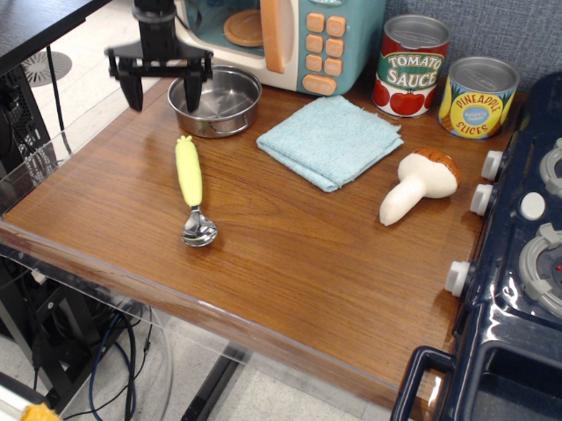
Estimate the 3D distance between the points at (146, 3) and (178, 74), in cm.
8.3
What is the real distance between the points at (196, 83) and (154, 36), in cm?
6.2
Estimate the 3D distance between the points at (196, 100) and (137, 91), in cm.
6.0
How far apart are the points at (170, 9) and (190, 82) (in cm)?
7.3
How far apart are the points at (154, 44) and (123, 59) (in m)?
0.046
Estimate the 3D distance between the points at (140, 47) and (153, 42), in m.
0.029
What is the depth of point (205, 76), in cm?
54.0
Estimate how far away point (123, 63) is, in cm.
52.1
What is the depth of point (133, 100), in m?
0.545
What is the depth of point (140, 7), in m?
0.473
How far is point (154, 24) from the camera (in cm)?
47.4
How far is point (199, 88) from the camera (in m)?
0.539
